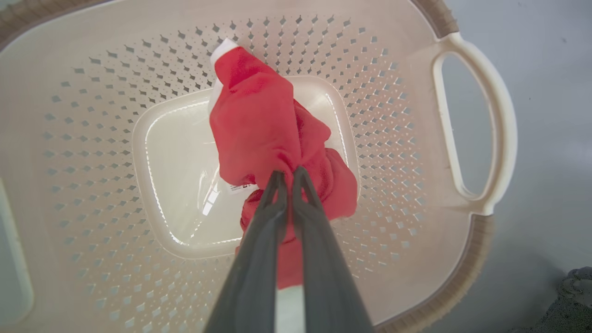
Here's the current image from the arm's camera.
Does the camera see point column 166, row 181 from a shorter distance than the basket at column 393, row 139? No
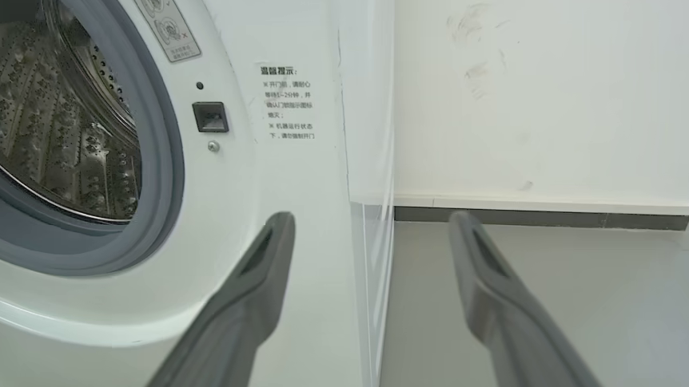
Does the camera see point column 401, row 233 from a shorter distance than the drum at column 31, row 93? No
